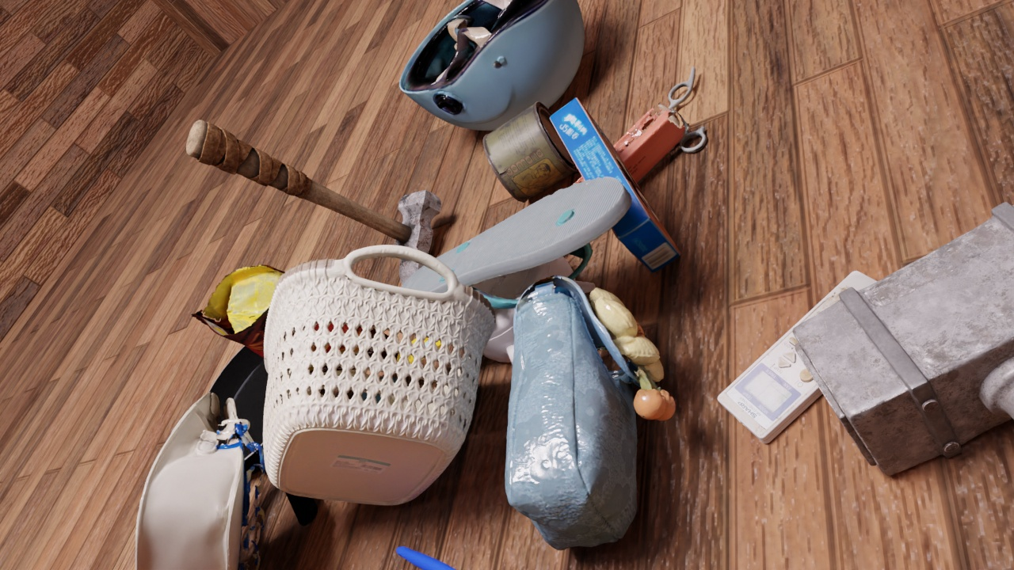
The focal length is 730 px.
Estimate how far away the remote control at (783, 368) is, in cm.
50.3
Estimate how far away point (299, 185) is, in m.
0.792
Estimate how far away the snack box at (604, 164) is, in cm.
65.5
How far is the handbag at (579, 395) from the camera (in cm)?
52.6
